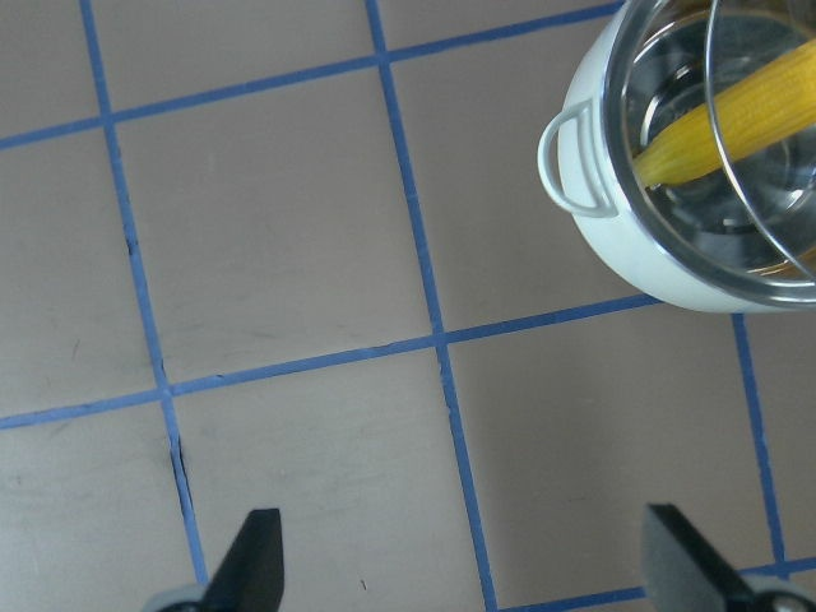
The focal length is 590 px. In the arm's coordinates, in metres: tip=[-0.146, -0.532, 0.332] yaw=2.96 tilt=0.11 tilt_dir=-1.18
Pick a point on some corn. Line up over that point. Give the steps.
Corn: pixel (769, 107)
Where the gripper would land: (451, 372)
Error right in the picture ≈ 0.205 m
Error up in the picture ≈ 0.184 m
Picture right, in the arm's axes = (cos(yaw), sin(yaw)) = (cos(2.96), sin(2.96)) = (-0.984, 0.181)
Picture up, in the arm's axes = (-sin(yaw), cos(yaw)) = (-0.181, -0.984)
Move = error right * picture right + error up * picture up = 0.205 * (-0.984, 0.181) + 0.184 * (-0.181, -0.984) = (-0.235, -0.144) m
New position = tip + move = (-0.146, -0.532) + (-0.235, -0.144) = (-0.381, -0.676) m
Distance to move = sqrt((-0.235)^2 + (-0.144)^2) = 0.276 m
Lined up before moving (within 0.02 m)? 0.276 >= 0.02, so no
